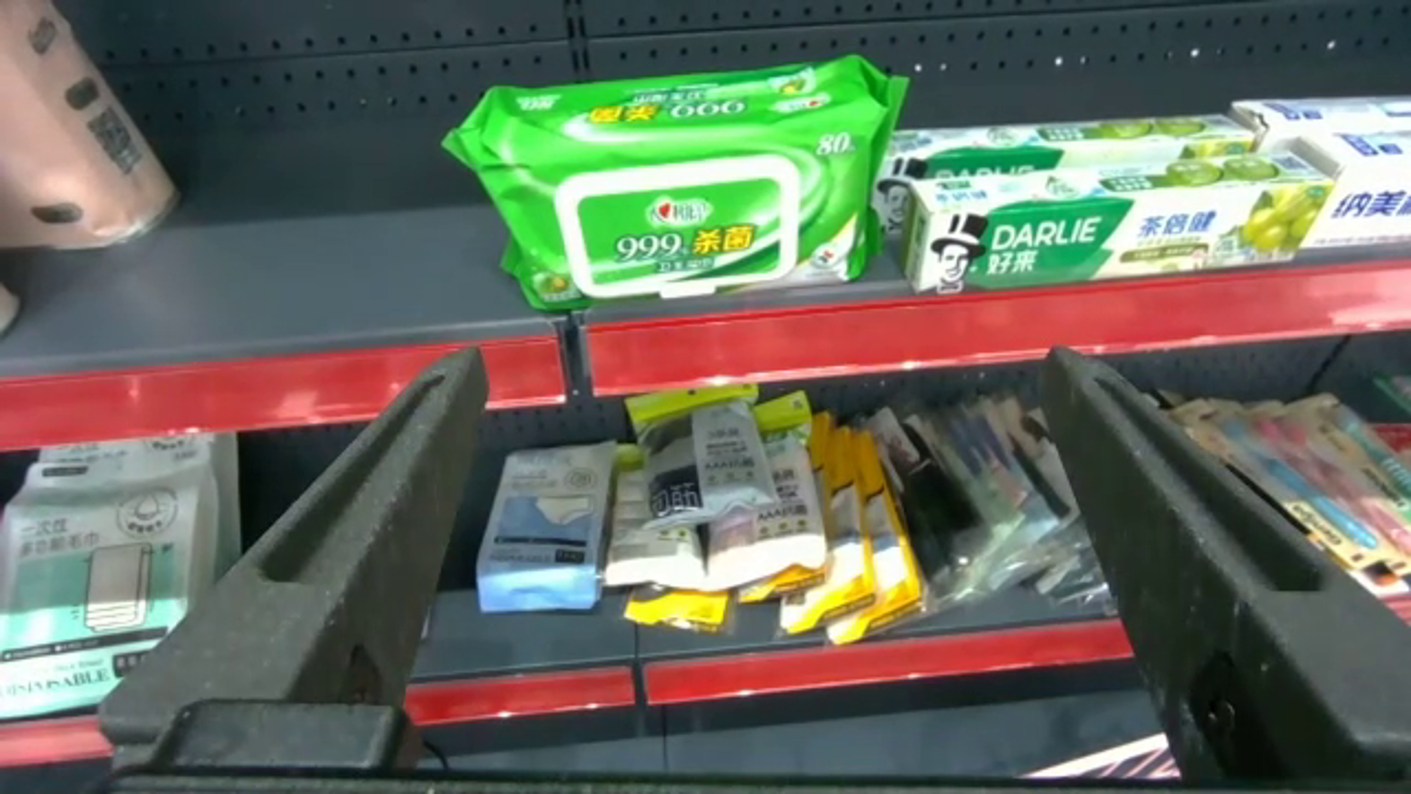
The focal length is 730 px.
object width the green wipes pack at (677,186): 4.2 in
